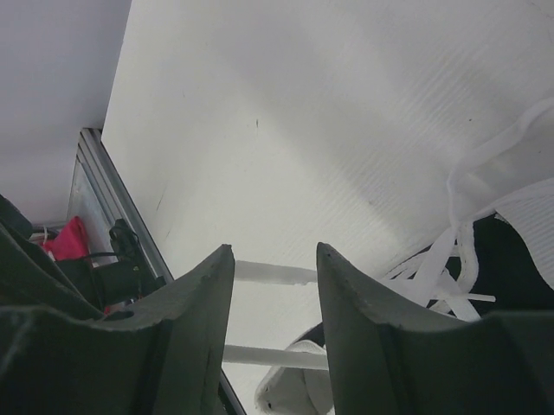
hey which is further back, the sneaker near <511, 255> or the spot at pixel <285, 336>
The spot at pixel <285, 336>
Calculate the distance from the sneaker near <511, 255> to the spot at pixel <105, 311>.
50.0 cm
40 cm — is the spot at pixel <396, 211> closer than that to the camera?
Yes
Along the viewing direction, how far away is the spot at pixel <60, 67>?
54.0 cm
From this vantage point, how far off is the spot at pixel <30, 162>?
64.5 cm
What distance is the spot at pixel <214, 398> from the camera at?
10.6 cm
